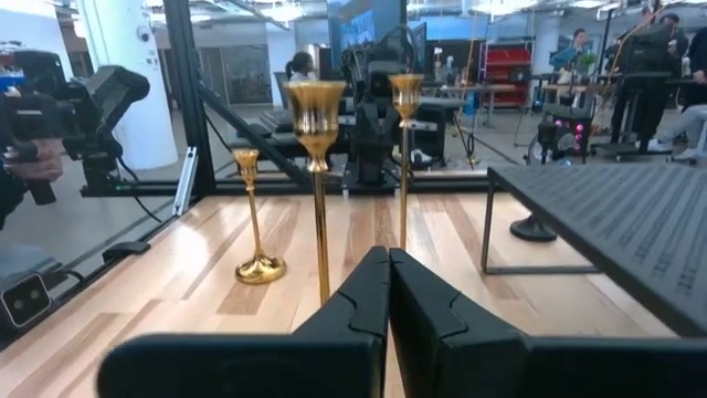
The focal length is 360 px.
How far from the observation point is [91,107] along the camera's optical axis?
0.694 m

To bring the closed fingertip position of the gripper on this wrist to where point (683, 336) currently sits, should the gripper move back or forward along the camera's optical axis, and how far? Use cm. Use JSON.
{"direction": "forward", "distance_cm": 4.8}

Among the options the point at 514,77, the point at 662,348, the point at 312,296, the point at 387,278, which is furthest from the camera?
the point at 514,77

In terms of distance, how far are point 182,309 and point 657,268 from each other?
413 millimetres

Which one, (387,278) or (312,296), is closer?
(387,278)

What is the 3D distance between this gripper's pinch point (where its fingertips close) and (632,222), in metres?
0.243

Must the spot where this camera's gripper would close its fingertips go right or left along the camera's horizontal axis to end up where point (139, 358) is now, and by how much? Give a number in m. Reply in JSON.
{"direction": "left", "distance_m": 0.031}

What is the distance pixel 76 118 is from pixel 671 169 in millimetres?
921

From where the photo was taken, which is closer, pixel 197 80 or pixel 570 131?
pixel 197 80

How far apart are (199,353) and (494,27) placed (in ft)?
15.722

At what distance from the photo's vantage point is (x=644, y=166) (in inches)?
15.57

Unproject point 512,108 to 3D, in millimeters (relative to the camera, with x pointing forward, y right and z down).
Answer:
(4478, 1990, -1144)

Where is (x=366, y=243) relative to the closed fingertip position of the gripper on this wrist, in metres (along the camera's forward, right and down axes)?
(0.427, 0.009, 0.046)

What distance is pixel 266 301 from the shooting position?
40.5cm

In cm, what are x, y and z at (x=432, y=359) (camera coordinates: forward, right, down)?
(6.2, 1.4, 2.8)

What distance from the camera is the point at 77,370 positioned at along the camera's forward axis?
0.311 m

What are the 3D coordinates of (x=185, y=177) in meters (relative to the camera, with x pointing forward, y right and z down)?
(0.690, -0.324, -0.044)

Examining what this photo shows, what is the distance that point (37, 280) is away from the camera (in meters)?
0.371

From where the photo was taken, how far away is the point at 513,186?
0.352 meters

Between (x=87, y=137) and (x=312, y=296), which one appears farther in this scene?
(x=87, y=137)

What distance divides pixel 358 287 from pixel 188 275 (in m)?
0.441

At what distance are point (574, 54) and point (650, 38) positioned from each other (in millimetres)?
610

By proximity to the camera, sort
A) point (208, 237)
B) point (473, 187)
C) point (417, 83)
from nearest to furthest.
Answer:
point (417, 83)
point (208, 237)
point (473, 187)

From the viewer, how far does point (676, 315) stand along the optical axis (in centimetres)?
16.2

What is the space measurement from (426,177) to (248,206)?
382 mm

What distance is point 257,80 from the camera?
145.75 inches

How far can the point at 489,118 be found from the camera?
14.861 feet
